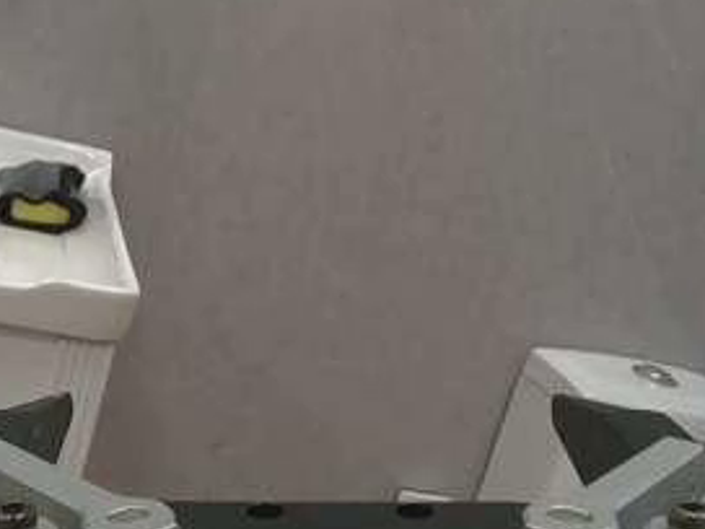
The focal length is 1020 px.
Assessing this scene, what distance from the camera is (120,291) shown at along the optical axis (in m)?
0.85

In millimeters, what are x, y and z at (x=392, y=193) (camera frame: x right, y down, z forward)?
(52, -99, 1399)

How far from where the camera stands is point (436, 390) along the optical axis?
4.985 ft

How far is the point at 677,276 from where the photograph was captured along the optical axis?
1.56 metres

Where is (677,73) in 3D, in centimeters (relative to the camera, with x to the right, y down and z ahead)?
(45.5, -27.1, 145.1)

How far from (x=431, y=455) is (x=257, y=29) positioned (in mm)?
688

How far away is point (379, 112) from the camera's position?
4.449ft

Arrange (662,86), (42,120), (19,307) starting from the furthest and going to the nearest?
(662,86), (42,120), (19,307)

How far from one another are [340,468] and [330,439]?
5.1 centimetres

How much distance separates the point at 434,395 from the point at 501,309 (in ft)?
0.52

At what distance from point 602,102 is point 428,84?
257 mm

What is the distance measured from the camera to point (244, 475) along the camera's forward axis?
4.884 ft

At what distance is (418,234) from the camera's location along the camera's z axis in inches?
56.24

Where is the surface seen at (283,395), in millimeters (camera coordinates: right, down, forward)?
(-101, 185, 1461)

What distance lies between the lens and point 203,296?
4.521 feet

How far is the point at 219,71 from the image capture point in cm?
128.2

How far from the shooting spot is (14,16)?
3.895ft

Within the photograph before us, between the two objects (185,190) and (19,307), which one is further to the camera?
(185,190)

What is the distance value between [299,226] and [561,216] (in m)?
0.38

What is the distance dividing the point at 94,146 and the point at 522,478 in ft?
2.52

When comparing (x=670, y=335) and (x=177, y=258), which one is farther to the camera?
(x=670, y=335)

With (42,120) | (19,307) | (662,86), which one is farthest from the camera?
(662,86)

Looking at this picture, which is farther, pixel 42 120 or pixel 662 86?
pixel 662 86
